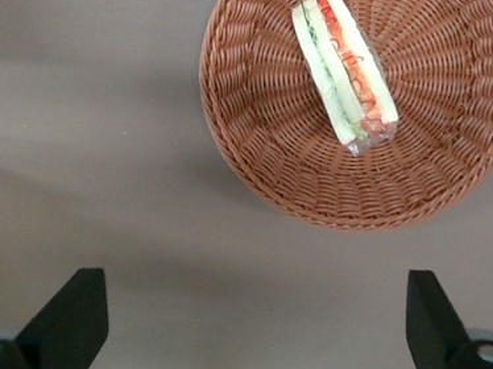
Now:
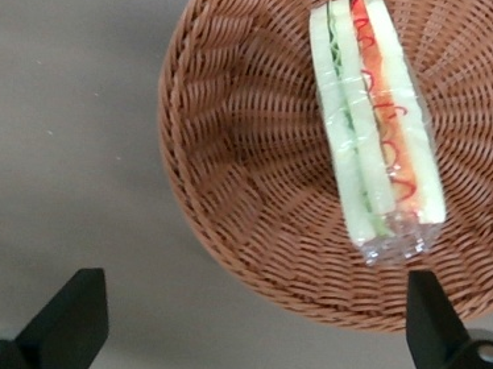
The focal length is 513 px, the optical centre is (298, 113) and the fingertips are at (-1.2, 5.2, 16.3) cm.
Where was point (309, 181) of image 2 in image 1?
[314, 131]
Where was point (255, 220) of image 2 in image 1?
[281, 166]
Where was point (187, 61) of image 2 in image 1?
[215, 57]
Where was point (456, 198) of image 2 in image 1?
[422, 124]
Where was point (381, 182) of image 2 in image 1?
[354, 104]
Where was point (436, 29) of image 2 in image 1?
[380, 6]
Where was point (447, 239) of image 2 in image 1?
[424, 157]
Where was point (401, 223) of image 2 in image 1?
[370, 125]
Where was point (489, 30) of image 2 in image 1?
[417, 0]
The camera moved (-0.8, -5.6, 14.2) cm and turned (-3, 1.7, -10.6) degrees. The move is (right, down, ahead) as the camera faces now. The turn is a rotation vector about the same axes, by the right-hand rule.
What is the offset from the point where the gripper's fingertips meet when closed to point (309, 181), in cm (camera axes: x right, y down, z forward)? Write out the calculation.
Same point in image 1: (314, 131)
Lens distortion: small
Without the rotation = (314, 131) rotated by (3, -1.7, 10.6) degrees = (298, 106)
Disparity in y = 106 - 181 = -75 px
Pixels from centre = 106 - 113 = -7 px
Depth = (focal length * move down - pixels from centre * move ahead) / disparity = (513 * (-5.6) - (-7) * 14.2) / (-75) = (-2872.8 - (-99.4)) / (-75) = -2773.4 / (-75) = 37.0 cm
Right of the camera = (x - centre x) * depth / focal length = (309 - 298) * 37.0 / 513 = 0.8 cm
Down from the camera = (y - centre y) * depth / focal length = (181 - 113) * 37.0 / 513 = 4.9 cm
Offset = (right, down, depth) - fingertips = (0.8, 4.9, 37.0) - (-1.2, 5.2, 16.3) = (2.0, -0.3, 20.7) cm
Would closing now pinch that exact spot? no
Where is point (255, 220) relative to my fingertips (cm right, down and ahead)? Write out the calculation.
Same point in image 1: (281, 166)
Lens distortion: small
Without the rotation = (281, 166) rotated by (3, -1.7, 10.6) degrees = (259, 134)
Disparity in y = 134 - 220 = -86 px
Pixels from centre = 134 - 113 = 21 px
Depth = (focal length * move down - pixels from centre * move ahead) / disparity = (513 * (-5.6) - 21 * 14.2) / (-86) = (-2872.8 - 298.2) / (-86) = -3171 / (-86) = 36.9 cm
Right of the camera = (x - centre x) * depth / focal length = (255 - 298) * 36.9 / 513 = -3.1 cm
Down from the camera = (y - centre y) * depth / focal length = (220 - 113) * 36.9 / 513 = 7.7 cm
Offset = (right, down, depth) - fingertips = (-3.1, 7.7, 36.9) - (-1.2, 5.2, 16.3) = (-1.9, 2.5, 20.6) cm
Would closing now pinch that exact spot? no
